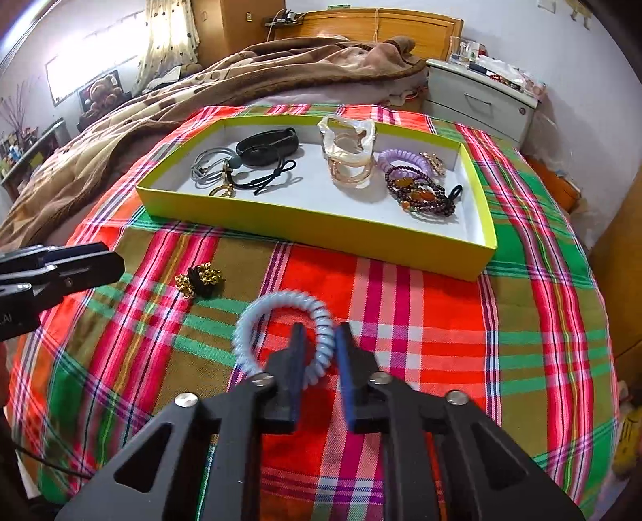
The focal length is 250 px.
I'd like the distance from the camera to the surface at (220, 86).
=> 450mm.
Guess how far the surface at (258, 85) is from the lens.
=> 484mm.
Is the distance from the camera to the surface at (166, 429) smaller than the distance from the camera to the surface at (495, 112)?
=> Yes.
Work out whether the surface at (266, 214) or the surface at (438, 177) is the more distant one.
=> The surface at (438, 177).
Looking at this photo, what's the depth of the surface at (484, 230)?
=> 136mm.
